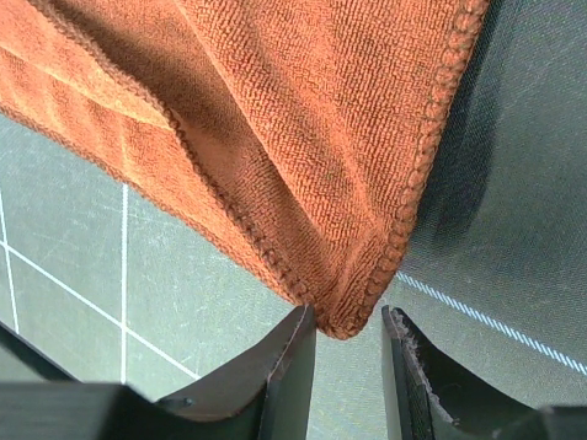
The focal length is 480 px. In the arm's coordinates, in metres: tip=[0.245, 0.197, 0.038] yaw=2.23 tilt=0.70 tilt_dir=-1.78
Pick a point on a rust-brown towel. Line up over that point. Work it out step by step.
Rust-brown towel: pixel (270, 100)
Spot straight below the gripper: (347, 317)
Error right in the image: about -0.028 m
Error up in the image: about 0.063 m
Image right, in the arm's axes = (cos(yaw), sin(yaw)) = (cos(2.23), sin(2.23)) = (-0.612, 0.790)
Image up, in the arm's axes = (-sin(yaw), cos(yaw)) = (-0.790, -0.612)
Move = error right * image right + error up * image up = -0.028 * (-0.612, 0.790) + 0.063 * (-0.790, -0.612) = (-0.033, -0.061) m
New position = tip + move = (0.245, 0.197) + (-0.033, -0.061) = (0.212, 0.136) m
Length of the move = sqrt((-0.033)^2 + (-0.061)^2) = 0.069 m
Already lined up (within 0.02 m)? 0.069 >= 0.02, so no
